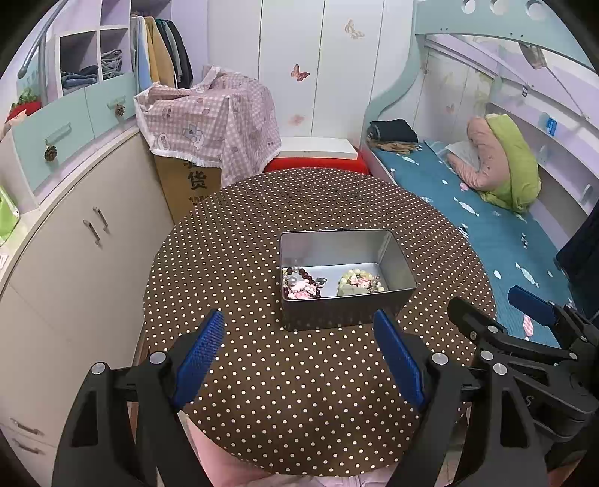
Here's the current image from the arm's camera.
Q: I need to know which of the open silver tin box at (337, 233) and the round table at (300, 393) is farther from the camera.
A: the open silver tin box
Q: Tell me the distance from the viewpoint to the cloth-covered cardboard box at (210, 120).
A: 77.5 centimetres
Q: Tell me how far into the scene the teal blanket at (487, 232) sits, measured from the camera.
A: 86.2 centimetres
Q: is the spot at (308, 150) behind the spot at (464, 309) depth-wise
A: yep
Q: How far from the round table at (300, 393) is the spot at (464, 309)?
A: 17.6 centimetres
Q: From the spot at (313, 82), how far is the open silver tin box at (337, 233)?
A: 151.4 centimetres
